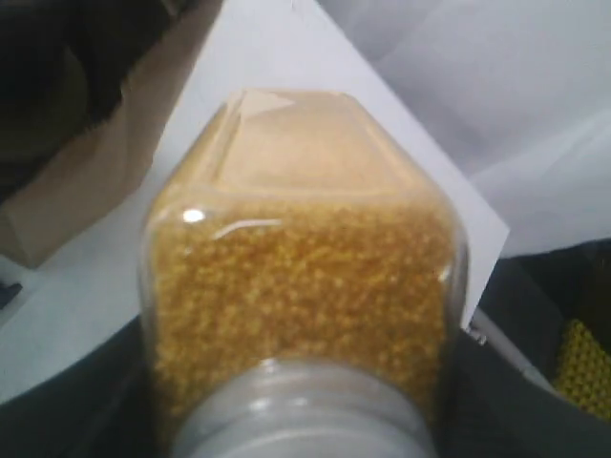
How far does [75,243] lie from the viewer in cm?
44.0

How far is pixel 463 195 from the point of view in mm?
698

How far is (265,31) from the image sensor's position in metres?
0.619

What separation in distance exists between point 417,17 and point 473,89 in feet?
0.439

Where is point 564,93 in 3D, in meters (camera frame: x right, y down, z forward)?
(0.350, -0.155, 0.638)

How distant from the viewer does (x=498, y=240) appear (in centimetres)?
70.1

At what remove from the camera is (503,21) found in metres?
0.613

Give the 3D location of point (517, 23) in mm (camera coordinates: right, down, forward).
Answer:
(272, -235, 605)

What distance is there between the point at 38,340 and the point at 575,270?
0.883 meters

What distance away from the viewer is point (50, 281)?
42.3cm

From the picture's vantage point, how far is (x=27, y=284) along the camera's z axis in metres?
0.414

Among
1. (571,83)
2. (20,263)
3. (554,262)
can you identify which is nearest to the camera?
(20,263)

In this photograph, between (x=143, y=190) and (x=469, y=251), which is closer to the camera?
(x=143, y=190)

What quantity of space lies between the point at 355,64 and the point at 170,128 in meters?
0.298

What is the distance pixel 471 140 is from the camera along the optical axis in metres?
0.772

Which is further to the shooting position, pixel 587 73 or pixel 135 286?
pixel 587 73

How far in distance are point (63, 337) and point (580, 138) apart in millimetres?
688

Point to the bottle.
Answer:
[297,258]
